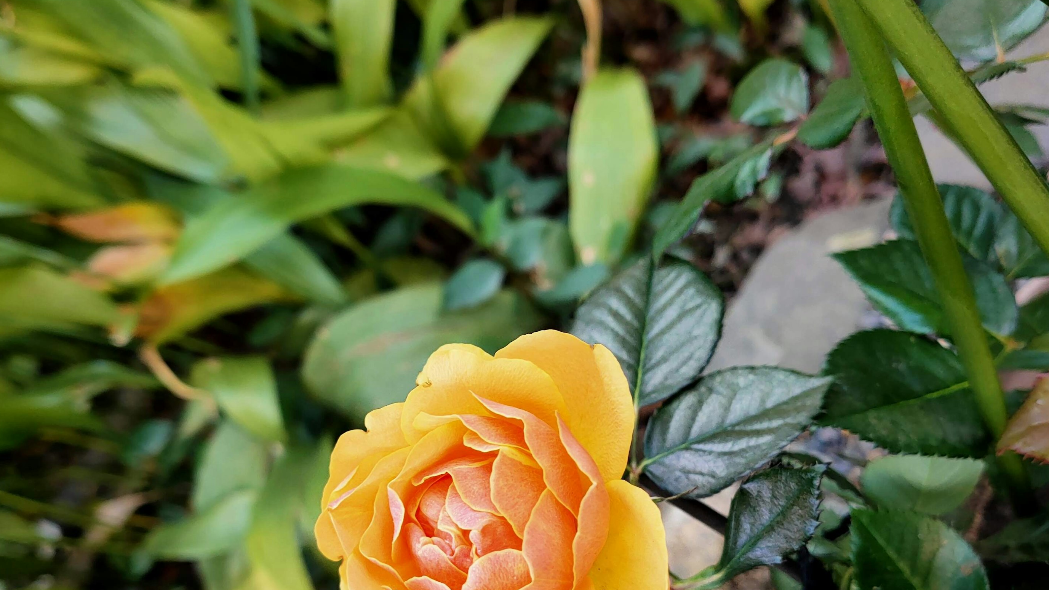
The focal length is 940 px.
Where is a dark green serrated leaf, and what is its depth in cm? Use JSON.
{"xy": [728, 427], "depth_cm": 21.3}
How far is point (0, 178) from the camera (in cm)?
47.6
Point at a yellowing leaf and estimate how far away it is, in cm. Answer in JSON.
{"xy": [610, 163], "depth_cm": 51.5}
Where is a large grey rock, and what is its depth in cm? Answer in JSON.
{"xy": [801, 293], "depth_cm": 49.6}
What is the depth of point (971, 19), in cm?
23.1
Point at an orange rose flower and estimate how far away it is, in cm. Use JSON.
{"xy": [496, 511], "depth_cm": 18.3}
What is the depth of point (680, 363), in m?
0.221
